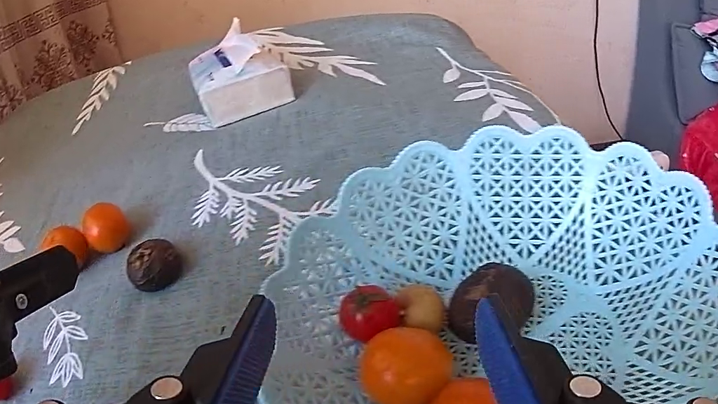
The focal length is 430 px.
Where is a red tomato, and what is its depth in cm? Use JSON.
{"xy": [367, 311], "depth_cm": 17.8}
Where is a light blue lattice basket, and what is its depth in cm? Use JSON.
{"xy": [651, 298], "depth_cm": 17.6}
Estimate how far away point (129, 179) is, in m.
0.353
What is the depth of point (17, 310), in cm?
10.7
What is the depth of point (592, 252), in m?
0.209
